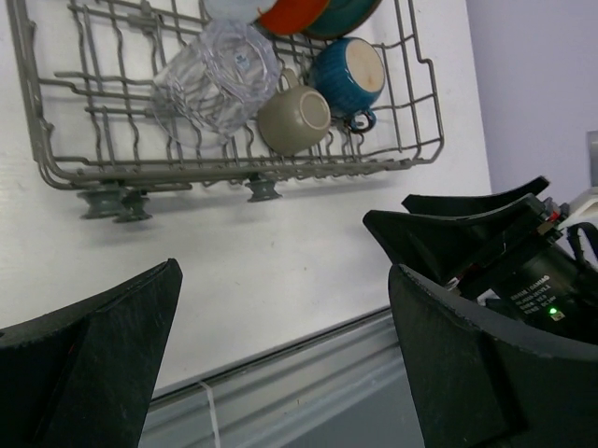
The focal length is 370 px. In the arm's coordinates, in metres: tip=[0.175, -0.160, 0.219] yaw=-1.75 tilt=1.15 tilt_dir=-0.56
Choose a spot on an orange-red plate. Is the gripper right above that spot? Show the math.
Orange-red plate: at (291, 16)
Spot straight below the gripper: (137, 269)
Gap right in the image ≈ 0.115 m
Gap up in the image ≈ 0.258 m
Image right, in the arm's axes = (cos(yaw), sin(yaw)) = (cos(-1.75), sin(-1.75)) = (-0.178, -0.984)
Image up, in the arm's axes = (-sin(yaw), cos(yaw)) = (0.984, -0.178)
Move = gap right × image right + gap up × image up = 0.115 × (-0.178, -0.984) + 0.258 × (0.984, -0.178) = (0.233, -0.159) m
Goal = tip + move = (0.175, -0.160) + (0.233, -0.159) = (0.408, -0.319) m
Distance to move = √(0.233² + (-0.159)²) = 0.282 m
Lined up (within 0.02 m)? 0.282 ≥ 0.02, so no
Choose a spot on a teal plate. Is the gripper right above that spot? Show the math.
Teal plate: at (343, 16)
Spot straight below the gripper: (137, 269)
Gap right in the image ≈ 0.178 m
Gap up in the image ≈ 0.282 m
Image right, in the arm's axes = (cos(yaw), sin(yaw)) = (cos(-1.75), sin(-1.75)) = (-0.178, -0.984)
Image up, in the arm's axes = (-sin(yaw), cos(yaw)) = (0.984, -0.178)
Move = gap right × image right + gap up × image up = 0.178 × (-0.178, -0.984) + 0.282 × (0.984, -0.178) = (0.246, -0.225) m
Goal = tip + move = (0.175, -0.160) + (0.246, -0.225) = (0.421, -0.385) m
Distance to move = √(0.246² + (-0.225)²) = 0.333 m
Lined up (within 0.02 m)? 0.333 ≥ 0.02, so no
